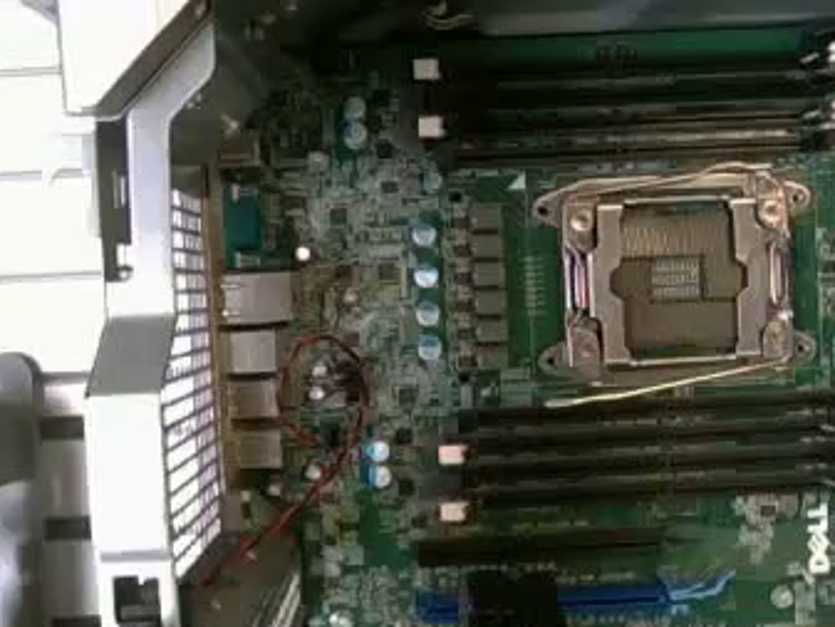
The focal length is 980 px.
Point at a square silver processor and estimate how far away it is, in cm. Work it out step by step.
Pixel: (677, 258)
Opposite edges: (565, 286), (787, 264)
Size in the image = √((787 − 565)² + (286 − 264)²) = 223 px
True size ≈ 8.1 cm
Depth = focal length × true size / size in the image = 980 × 8.1 / 223 = 35.6 cm
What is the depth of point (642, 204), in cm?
35.4
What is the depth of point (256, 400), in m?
0.34
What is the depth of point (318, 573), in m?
0.36
